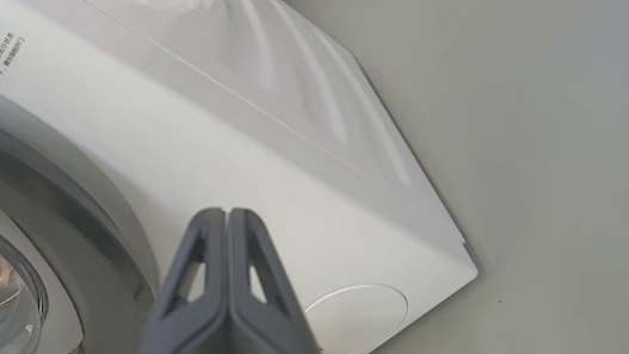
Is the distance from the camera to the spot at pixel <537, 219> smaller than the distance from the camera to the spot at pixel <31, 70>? No.
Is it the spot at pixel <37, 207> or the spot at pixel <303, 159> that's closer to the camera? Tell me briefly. The closer one is the spot at pixel <37, 207>.
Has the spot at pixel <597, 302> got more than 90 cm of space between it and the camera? No.
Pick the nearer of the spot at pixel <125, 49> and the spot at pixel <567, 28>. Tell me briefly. The closer one is the spot at pixel <125, 49>.
